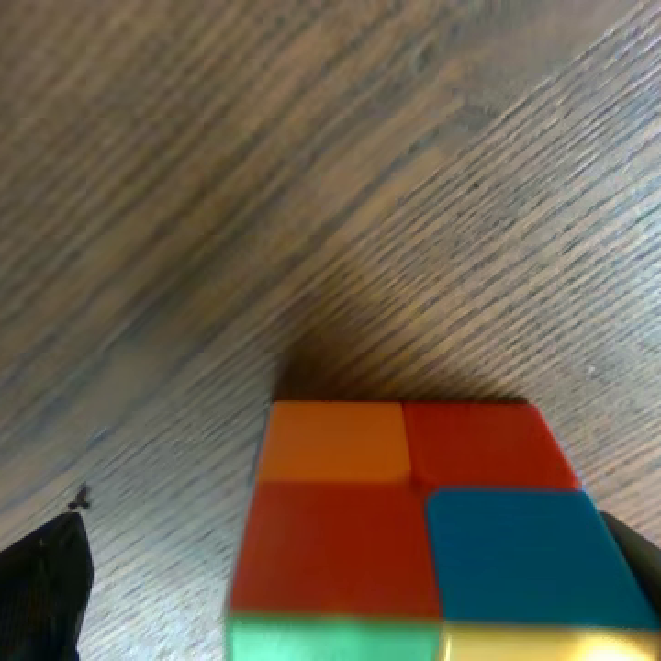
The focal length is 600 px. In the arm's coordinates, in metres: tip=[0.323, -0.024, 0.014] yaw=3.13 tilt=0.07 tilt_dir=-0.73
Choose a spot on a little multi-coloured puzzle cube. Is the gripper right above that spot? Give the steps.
Little multi-coloured puzzle cube: at (428, 551)
Spot straight below the gripper: (322, 457)
Offset right in the picture ≈ 0.015 m
Offset up in the picture ≈ 0.014 m (as if seen from straight overhead; perspective puts the point's pixel below the landing spot)
Picture right, in the arm's axes = (cos(yaw), sin(yaw)) = (cos(3.13), sin(3.13)) = (-1.000, 0.012)
Picture up, in the arm's axes = (-sin(yaw), cos(yaw)) = (-0.012, -1.000)
Move = offset right × picture right + offset up × picture up = 0.015 × (-1.000, 0.012) + 0.014 × (-0.012, -1.000) = (-0.015, -0.014) m
New position = tip + move = (0.323, -0.024) + (-0.015, -0.014) = (0.308, -0.038) m
Length of the move = √((-0.015)² + (-0.014)²) = 0.021 m
Lined up (within 0.02 m)? 0.021 ≥ 0.02, so no
